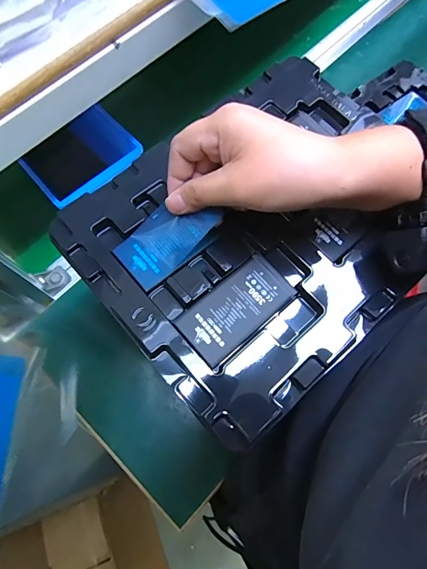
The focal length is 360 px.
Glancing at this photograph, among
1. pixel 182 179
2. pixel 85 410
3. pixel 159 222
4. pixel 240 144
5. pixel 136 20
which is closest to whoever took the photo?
pixel 240 144

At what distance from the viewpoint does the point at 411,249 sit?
235mm

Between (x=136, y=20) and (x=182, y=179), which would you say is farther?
(x=136, y=20)

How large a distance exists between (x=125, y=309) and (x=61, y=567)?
3.507ft

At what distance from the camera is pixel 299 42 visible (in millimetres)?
624

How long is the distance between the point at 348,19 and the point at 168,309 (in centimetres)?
67.9

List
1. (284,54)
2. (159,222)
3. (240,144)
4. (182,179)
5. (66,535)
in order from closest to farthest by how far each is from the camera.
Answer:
1. (240,144)
2. (182,179)
3. (159,222)
4. (284,54)
5. (66,535)

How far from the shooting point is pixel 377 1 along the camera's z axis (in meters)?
0.658

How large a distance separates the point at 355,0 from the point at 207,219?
659 mm

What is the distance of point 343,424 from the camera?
0.705 feet

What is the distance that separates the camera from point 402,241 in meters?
0.241

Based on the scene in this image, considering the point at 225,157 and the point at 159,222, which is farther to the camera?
the point at 159,222

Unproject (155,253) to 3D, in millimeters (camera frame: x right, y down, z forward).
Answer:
(-45, -23, 278)

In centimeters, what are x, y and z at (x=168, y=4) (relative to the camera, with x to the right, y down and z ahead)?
(-4.0, -25.4, 32.9)

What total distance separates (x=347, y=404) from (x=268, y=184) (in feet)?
0.478

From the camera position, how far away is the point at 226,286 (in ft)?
0.891

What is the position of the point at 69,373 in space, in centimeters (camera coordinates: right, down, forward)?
(-18.0, 11.1, 45.3)

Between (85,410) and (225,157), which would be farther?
(85,410)

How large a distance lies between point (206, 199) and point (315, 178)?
7.2cm

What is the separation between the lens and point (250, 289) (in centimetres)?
27.1

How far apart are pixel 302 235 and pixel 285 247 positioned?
0.021m

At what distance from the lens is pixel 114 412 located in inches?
17.57

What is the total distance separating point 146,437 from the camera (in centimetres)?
44.0
